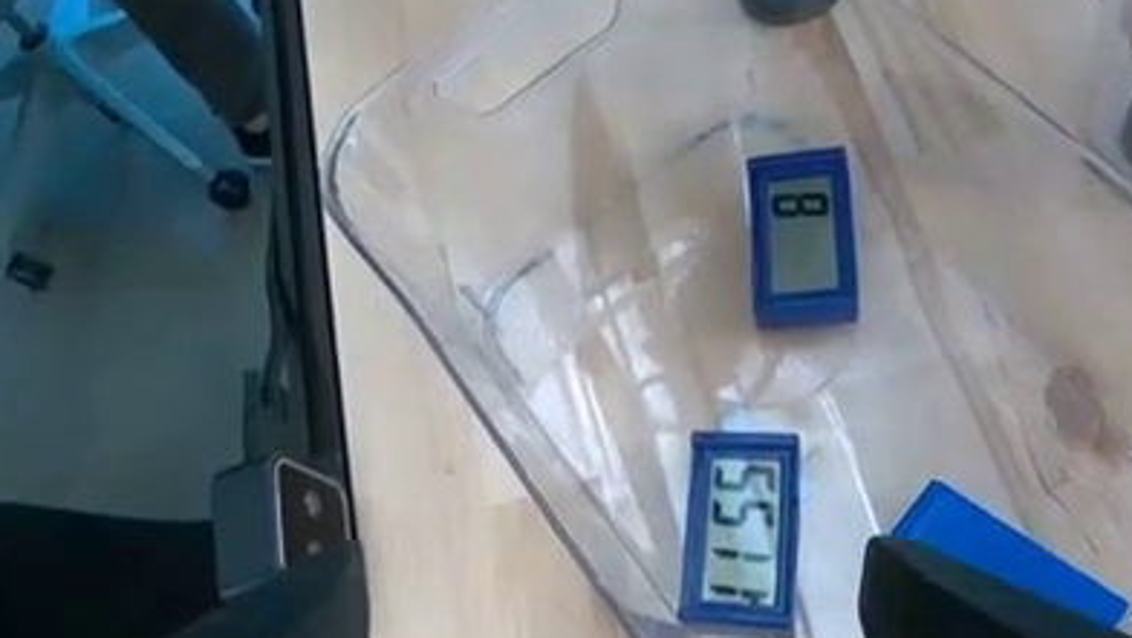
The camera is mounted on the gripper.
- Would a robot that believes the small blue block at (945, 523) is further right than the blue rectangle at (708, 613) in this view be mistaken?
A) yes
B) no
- B
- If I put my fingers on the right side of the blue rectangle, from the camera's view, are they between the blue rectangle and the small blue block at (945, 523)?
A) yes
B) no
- A
